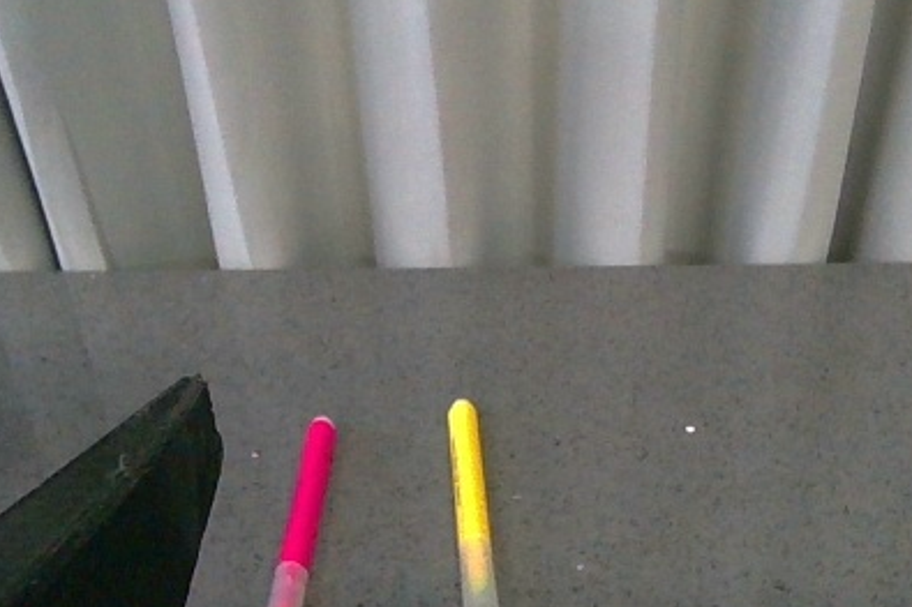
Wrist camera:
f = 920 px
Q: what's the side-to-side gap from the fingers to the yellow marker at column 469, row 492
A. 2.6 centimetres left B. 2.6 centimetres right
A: A
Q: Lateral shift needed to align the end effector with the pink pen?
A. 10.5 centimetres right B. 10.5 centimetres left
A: B
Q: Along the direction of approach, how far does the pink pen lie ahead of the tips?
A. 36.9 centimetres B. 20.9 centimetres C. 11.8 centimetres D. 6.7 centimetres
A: B
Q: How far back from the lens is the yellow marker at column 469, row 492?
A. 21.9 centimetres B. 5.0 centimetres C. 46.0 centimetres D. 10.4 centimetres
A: C
